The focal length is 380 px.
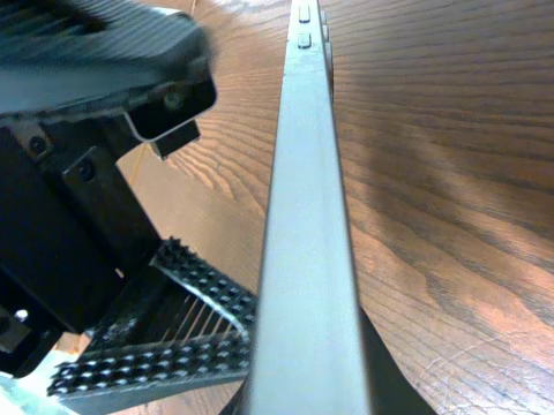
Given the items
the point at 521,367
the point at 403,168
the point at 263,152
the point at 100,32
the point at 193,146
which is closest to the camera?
the point at 100,32

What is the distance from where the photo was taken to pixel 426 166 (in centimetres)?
18.9

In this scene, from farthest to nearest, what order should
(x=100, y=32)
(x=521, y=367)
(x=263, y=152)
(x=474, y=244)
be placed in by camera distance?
(x=263, y=152) → (x=474, y=244) → (x=521, y=367) → (x=100, y=32)

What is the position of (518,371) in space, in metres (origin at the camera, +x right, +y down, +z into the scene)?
(0.089, 0.061, 0.130)

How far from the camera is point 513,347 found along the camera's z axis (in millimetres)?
133

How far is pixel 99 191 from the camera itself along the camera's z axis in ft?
0.440

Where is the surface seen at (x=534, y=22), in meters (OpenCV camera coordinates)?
(0.117, -0.084, 0.158)

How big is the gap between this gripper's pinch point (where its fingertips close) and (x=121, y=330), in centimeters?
7.5

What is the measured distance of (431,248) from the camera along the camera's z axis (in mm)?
174

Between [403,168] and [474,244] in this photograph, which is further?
[403,168]

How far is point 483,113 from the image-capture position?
0.169 metres

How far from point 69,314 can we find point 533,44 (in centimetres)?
21.7

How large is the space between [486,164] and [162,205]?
499mm

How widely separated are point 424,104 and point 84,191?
170mm

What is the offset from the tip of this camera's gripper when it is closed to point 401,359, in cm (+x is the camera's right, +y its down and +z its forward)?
(5.0, 3.8, 7.8)

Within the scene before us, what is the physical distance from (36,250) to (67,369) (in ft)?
0.132

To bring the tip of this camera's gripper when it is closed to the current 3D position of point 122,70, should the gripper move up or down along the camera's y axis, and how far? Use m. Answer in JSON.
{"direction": "up", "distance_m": 0.053}

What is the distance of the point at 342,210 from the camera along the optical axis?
2.88 inches

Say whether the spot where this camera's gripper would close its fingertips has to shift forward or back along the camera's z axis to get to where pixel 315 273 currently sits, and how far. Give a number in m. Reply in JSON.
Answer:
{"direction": "back", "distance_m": 0.030}

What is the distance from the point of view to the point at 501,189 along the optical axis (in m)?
0.152

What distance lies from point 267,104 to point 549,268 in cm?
29.5

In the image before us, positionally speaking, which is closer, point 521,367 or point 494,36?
point 521,367

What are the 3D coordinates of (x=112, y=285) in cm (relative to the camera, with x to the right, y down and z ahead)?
(-6.3, 3.0, 15.0)

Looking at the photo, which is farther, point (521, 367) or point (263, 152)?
point (263, 152)

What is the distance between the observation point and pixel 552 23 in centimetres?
15.1

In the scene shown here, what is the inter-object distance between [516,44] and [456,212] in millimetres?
83

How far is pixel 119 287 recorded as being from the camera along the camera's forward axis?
152mm
